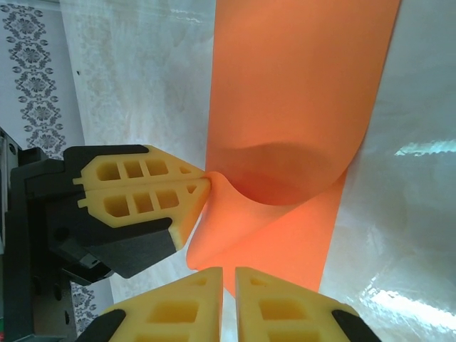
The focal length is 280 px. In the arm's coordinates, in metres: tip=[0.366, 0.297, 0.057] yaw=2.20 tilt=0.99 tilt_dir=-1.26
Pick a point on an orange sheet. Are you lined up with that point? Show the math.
Orange sheet: at (298, 63)
Spot straight below the gripper: (320, 243)
Offset right in the picture ~ -0.013 m
Offset up in the picture ~ 0.075 m
Picture right, in the arm's axes = (cos(yaw), sin(yaw)) = (cos(2.20), sin(2.20)) = (-0.589, 0.808)
Picture up, in the arm's axes = (-sin(yaw), cos(yaw)) = (-0.808, -0.589)
Move = offset right * picture right + offset up * picture up = -0.013 * (-0.589, 0.808) + 0.075 * (-0.808, -0.589) = (-0.053, -0.055) m
Goal = tip + move = (0.366, 0.297) + (-0.053, -0.055) = (0.313, 0.242) m
Distance to move = sqrt((-0.053)**2 + (-0.055)**2) = 0.076 m
Lined up (within 0.02 m)? 0.076 >= 0.02, so no
